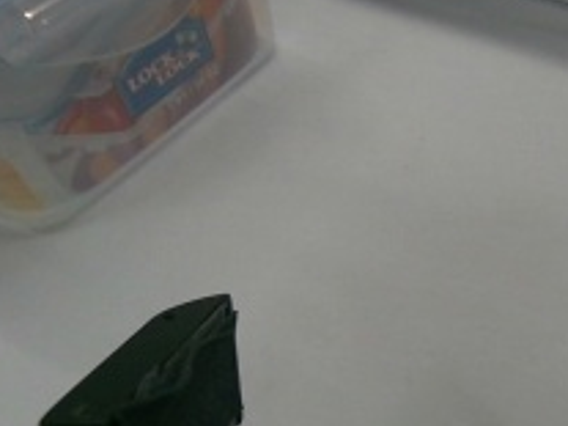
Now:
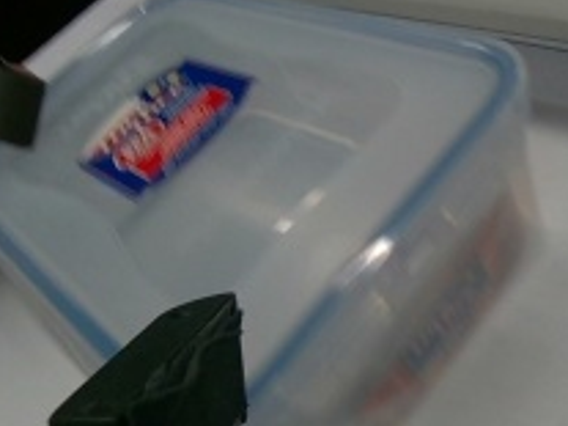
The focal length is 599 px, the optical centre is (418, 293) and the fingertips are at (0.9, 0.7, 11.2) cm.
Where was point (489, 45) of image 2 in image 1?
out of view
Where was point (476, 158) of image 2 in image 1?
out of view
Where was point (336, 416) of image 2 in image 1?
[37, 131]
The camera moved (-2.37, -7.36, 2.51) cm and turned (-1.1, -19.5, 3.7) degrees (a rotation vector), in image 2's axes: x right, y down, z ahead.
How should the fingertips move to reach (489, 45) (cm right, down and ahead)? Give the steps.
Match in image 1: out of view, so can't triangulate
Depth by eye ≈ 15.1 cm
Right of the camera = (x - centre x) × depth / focal length = (489 - 418) × 15.1 / 599 = 1.8 cm
Down from the camera = (y - centre y) × depth / focal length = (45 - 293) × 15.1 / 599 = -6.3 cm
From the fingertips = (right, down, depth) - fingertips = (1.8, -6.3, 15.1) - (0.9, 0.7, 11.2) = (0.9, -7.0, 3.9) cm
If I closed now, would that point be between the fingertips? no
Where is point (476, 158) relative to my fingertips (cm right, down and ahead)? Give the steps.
Match in image 1: out of view, so can't triangulate
Depth by eye ≈ 13.9 cm
Right of the camera = (x - centre x) × depth / focal length = (476 - 418) × 13.9 / 599 = 1.3 cm
Down from the camera = (y - centre y) × depth / focal length = (158 - 293) × 13.9 / 599 = -3.1 cm
From the fingertips = (right, down, depth) - fingertips = (1.3, -3.1, 13.9) - (0.9, 0.7, 11.2) = (0.4, -3.8, 2.7) cm
If I closed now, would that point be between the fingertips? no
